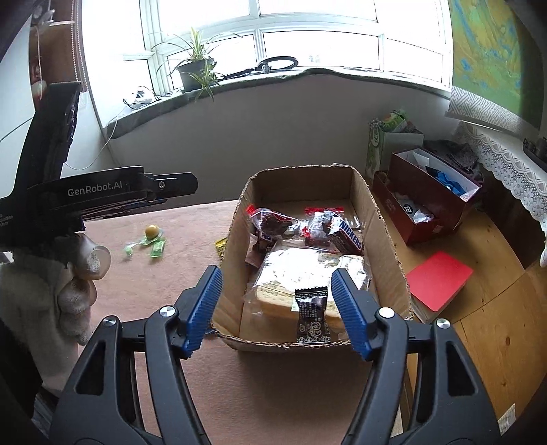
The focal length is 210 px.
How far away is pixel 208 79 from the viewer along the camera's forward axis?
0.50 m

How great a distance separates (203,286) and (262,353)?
0.461ft

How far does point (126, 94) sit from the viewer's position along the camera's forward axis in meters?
0.74

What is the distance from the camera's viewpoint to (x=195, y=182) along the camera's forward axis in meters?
0.17

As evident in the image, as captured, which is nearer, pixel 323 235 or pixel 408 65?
pixel 323 235

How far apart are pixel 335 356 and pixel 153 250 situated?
302 mm

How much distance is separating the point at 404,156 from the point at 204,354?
767mm

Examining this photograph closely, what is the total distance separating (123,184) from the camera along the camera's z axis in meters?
0.09

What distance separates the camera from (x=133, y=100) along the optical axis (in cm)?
79.1

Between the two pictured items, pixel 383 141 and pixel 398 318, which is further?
pixel 383 141

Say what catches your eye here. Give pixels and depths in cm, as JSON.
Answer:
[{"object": "dark red box", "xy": [427, 191], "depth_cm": 50.5}, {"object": "yellow egg", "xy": [152, 231], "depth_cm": 32.8}, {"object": "small black packet", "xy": [313, 316], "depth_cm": 15.5}, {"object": "cardboard box", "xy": [379, 221], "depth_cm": 21.9}, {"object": "red book", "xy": [439, 275], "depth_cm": 40.5}, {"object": "bread pack", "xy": [301, 270], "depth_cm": 20.8}]

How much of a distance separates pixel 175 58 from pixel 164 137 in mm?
917

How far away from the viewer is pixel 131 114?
23.91 inches

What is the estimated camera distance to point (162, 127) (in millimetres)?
661

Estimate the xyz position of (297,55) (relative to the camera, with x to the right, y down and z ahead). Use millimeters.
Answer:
(151, -1076, 1107)

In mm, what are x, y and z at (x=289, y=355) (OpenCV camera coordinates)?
(15, 138, 176)

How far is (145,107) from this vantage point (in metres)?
0.60

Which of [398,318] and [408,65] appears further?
[408,65]
